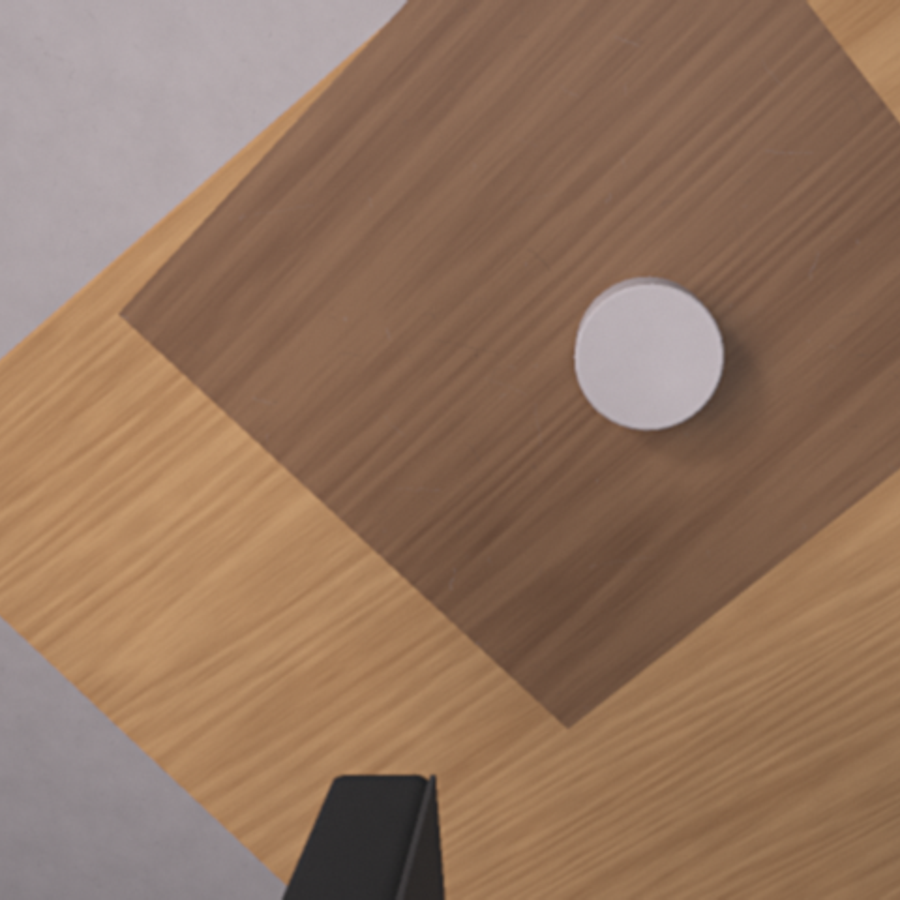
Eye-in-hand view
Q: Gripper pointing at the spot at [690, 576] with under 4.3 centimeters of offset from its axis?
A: Nope.
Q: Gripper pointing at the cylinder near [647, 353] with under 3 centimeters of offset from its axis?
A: Yep.
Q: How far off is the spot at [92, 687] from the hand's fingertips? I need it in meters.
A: 0.396 meters.
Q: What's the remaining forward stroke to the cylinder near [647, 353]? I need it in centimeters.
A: 24.9 centimeters.
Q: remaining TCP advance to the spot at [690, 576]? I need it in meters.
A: 0.273 meters.
